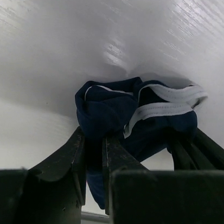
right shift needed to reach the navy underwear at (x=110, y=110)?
Yes.
